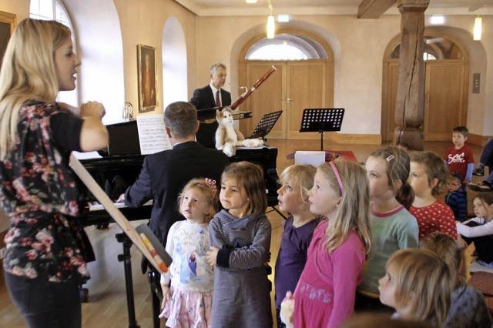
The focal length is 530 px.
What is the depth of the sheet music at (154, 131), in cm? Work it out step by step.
Opposite edges: (148, 113), (155, 153)
Physical size ≈ 27.7 cm
Apparent size = √((155 - 148)² + (153 - 113)²) = 41 px
Depth = focal length × physical size / apparent size = 530 × 27.7 / 41 = 358.1 cm
